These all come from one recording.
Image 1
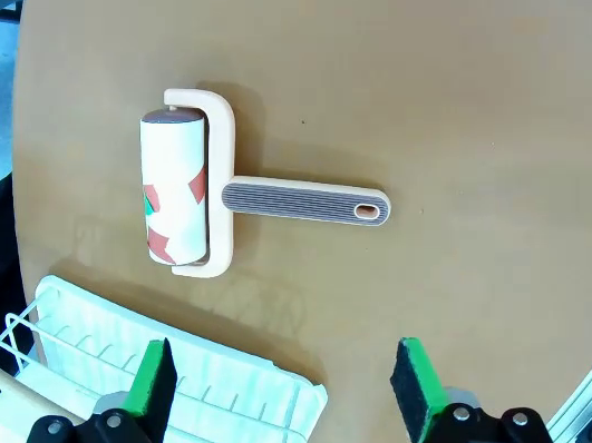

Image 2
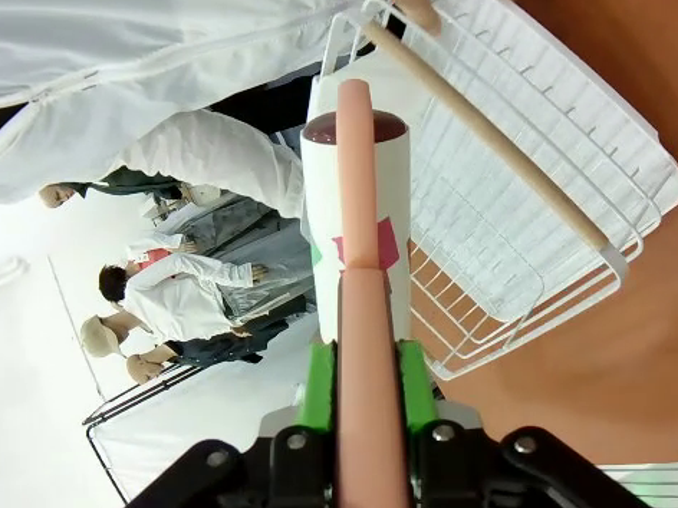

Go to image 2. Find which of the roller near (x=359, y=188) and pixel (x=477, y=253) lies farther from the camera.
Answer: pixel (x=477, y=253)
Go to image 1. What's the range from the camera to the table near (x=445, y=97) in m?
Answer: 0.243
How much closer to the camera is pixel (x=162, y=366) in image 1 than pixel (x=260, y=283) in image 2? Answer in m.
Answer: 1.920
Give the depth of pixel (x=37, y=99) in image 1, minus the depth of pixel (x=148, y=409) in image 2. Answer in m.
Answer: -2.684
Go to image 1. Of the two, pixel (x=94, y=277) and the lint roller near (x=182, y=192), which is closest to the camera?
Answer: lint roller near (x=182, y=192)
